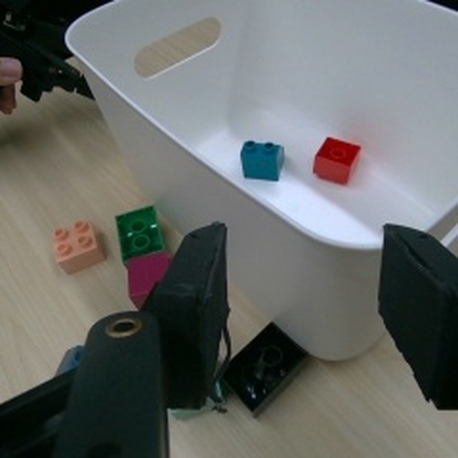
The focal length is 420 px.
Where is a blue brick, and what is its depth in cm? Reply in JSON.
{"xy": [262, 155], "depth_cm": 34.7}
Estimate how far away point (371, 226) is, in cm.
33.1
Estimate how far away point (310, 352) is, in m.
0.258
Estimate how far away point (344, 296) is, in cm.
18.1
